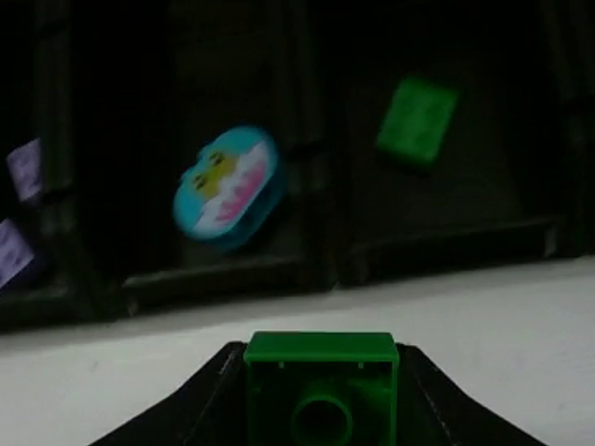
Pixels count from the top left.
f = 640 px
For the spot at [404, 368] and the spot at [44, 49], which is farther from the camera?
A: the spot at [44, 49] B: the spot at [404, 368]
A
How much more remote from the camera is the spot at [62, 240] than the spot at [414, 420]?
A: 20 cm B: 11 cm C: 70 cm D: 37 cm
A
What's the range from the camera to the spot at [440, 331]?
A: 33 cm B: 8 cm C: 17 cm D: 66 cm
A
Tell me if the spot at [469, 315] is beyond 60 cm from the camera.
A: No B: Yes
A
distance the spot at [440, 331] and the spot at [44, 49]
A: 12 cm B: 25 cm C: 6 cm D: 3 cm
B
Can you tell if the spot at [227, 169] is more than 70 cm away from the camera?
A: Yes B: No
B
